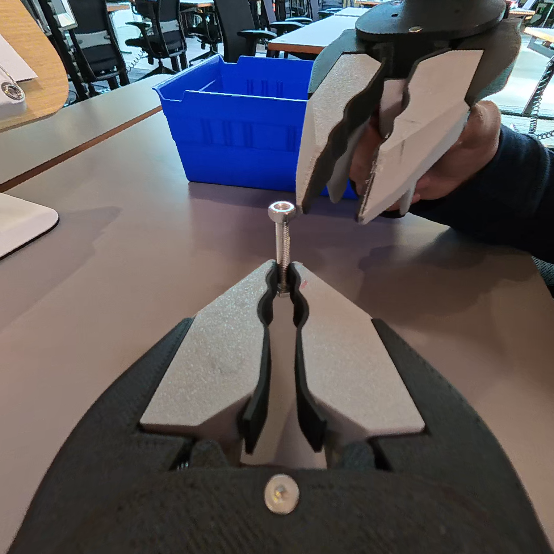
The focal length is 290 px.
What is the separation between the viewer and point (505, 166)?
0.221m

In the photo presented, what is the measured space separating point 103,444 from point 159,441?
0.011m

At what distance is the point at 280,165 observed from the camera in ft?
1.122

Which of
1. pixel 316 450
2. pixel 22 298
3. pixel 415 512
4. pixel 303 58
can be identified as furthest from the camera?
pixel 303 58

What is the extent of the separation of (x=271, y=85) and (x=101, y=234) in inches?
13.44

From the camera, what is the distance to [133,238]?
0.297m

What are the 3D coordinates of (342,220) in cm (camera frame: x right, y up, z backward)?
(7.4, 6.2, -32.7)

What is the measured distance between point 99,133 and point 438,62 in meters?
0.531

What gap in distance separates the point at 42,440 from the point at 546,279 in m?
0.491

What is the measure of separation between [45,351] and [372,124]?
0.263 m

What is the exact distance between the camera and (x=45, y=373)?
19.1 cm

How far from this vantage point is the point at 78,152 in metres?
0.444

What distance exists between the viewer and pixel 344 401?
67 millimetres

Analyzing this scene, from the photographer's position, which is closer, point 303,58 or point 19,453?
point 19,453

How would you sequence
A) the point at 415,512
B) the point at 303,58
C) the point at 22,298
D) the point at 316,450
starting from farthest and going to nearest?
the point at 303,58, the point at 22,298, the point at 316,450, the point at 415,512

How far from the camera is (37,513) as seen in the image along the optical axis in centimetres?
5.0

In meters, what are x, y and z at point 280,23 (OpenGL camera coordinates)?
(0.032, 1.848, -2.230)

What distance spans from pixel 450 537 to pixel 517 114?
4.516 m

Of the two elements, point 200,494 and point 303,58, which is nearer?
point 200,494

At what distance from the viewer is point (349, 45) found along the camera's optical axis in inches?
6.59

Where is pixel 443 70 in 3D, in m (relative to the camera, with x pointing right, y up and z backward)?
(0.074, 0.091, -0.131)

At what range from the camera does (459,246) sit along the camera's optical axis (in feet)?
0.969
